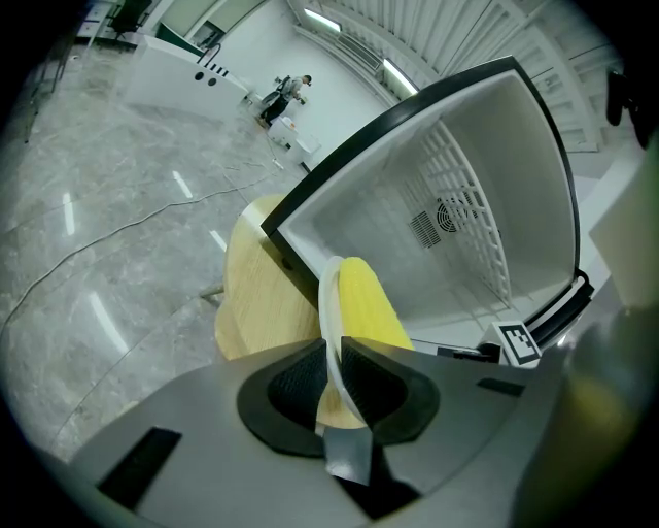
How much distance separates the camera from the point at (403, 250), in cm? No need to be exact.
roughly 38 cm

What is the depth value of the point at (452, 171), in cm? No need to be exact.
roughly 19 cm

From where the camera stands, is the point at (213, 249) or the point at (453, 344) closer?
the point at (453, 344)

please estimate depth for the point at (376, 268)
Give it in cm. No need to be exact.
roughly 41 cm

How far from the camera would you say the point at (351, 253) is, in cm? No need to be exact.
roughly 36 cm

